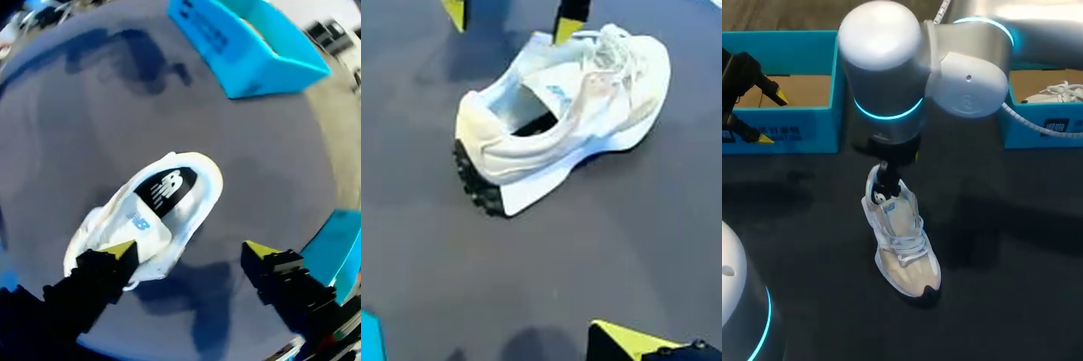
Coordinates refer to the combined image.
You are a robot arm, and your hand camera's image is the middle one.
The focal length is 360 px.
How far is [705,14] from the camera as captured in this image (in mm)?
545

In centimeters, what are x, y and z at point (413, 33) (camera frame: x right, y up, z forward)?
(-20.2, 24.7, 53.7)

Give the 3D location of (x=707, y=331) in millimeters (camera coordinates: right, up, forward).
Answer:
(162, -135, 293)

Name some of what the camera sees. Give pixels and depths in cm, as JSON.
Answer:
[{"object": "shoe", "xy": [566, 105], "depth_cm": 32.5}]

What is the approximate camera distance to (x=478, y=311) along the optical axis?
0.31m

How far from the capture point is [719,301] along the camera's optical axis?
12.09 inches

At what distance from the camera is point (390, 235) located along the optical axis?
1.147 feet

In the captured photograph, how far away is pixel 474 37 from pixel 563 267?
0.37 m

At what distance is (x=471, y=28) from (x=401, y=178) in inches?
11.25

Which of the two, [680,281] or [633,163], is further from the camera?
[633,163]

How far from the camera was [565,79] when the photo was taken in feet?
1.10

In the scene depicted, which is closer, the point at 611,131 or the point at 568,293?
the point at 568,293

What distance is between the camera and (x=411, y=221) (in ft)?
1.17

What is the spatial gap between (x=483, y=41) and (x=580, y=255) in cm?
34.9

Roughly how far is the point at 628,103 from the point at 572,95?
0.06 m

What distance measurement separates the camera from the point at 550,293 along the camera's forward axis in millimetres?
318

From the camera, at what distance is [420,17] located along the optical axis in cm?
56.1

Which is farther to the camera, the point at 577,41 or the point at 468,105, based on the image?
the point at 577,41
